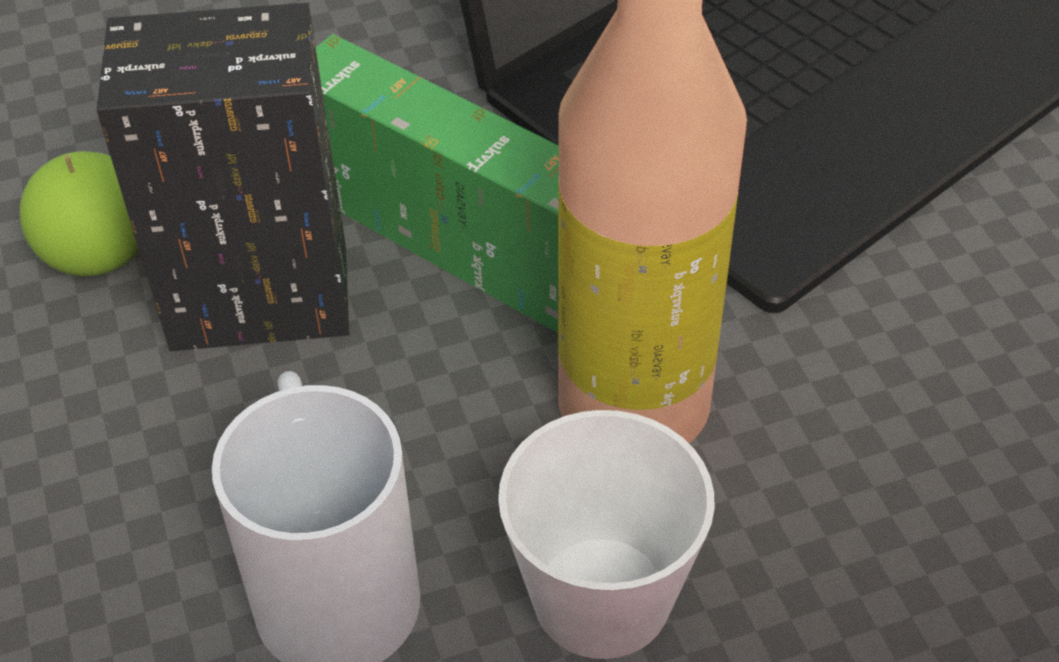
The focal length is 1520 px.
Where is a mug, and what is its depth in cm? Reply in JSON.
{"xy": [313, 487], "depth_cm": 67.6}
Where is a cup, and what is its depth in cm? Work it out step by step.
Position in the image: (605, 526)
Endpoints: (575, 414), (655, 637)
Apparent size = sqrt((655 - 575)^2 + (637 - 414)^2) = 237 px
Real size ≈ 10.3 cm
Distance = focal length * real size / apparent size = 1520 * 10.3 / 237 = 66.1 cm
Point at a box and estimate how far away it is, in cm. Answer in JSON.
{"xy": [444, 178], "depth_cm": 76.0}
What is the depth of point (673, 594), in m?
0.63
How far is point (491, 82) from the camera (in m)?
0.89
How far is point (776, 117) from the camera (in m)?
0.87
